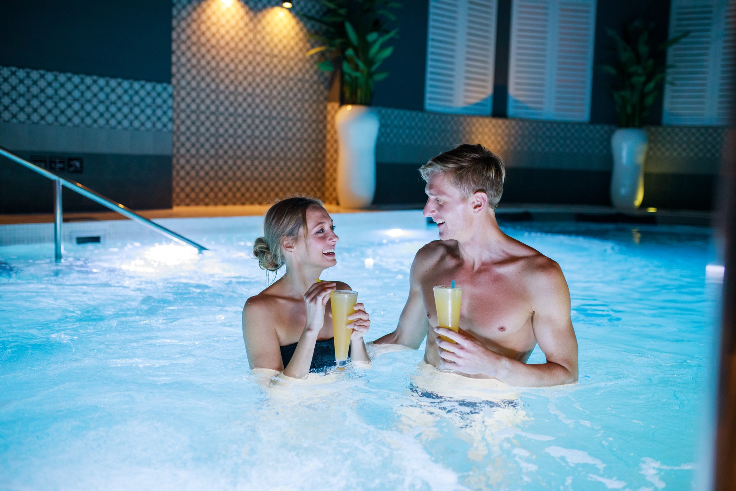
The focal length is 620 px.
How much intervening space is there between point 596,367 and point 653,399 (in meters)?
0.51

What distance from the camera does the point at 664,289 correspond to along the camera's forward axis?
5.49 m

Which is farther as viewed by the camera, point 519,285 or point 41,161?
point 41,161

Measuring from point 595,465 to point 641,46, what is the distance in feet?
33.8

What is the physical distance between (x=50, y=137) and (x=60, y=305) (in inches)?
169

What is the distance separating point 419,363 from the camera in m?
2.60

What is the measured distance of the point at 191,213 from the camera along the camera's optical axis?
317 inches

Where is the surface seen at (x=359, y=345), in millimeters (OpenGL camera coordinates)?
(-33, -383, -2402)

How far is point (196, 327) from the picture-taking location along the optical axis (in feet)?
12.9

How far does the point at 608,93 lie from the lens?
39.3 ft

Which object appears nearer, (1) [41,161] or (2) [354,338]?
(2) [354,338]

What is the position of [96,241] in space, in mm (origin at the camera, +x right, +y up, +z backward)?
(-2854, 46, -6543)

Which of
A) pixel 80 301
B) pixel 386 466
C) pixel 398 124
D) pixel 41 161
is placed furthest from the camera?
pixel 398 124

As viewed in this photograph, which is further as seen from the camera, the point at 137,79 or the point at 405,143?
the point at 405,143

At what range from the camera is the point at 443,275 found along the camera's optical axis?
2.38 metres

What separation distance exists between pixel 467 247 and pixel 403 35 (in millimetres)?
8596

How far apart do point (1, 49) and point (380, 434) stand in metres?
7.19

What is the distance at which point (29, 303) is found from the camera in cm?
420

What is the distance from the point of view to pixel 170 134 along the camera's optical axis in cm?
862

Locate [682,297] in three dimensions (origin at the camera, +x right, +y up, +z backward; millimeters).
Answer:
(2611, -432, -5184)

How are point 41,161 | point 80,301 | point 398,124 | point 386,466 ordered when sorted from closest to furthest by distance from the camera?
point 386,466
point 80,301
point 41,161
point 398,124

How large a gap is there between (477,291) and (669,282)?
427 centimetres

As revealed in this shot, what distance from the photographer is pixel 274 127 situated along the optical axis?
32.0 ft
